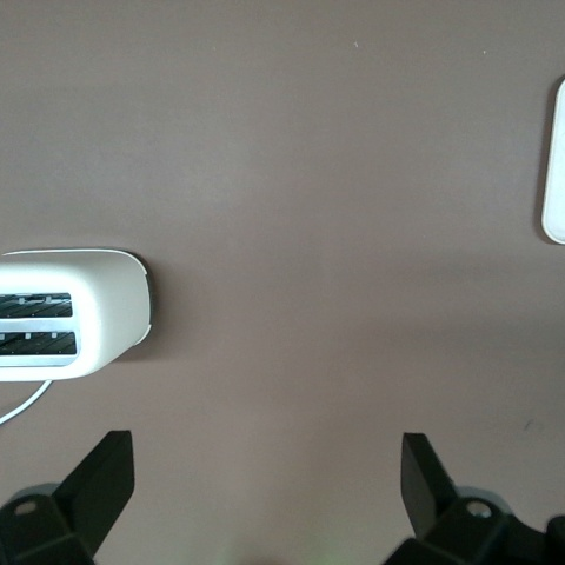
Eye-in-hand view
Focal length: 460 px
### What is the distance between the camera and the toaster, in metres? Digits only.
0.499

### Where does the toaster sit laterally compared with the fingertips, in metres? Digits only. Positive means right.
-0.285

